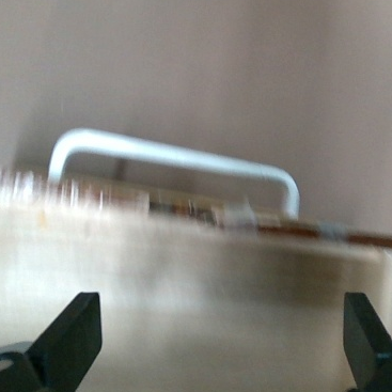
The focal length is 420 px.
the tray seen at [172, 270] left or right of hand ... Left
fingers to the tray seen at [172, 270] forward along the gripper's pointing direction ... 0.173m
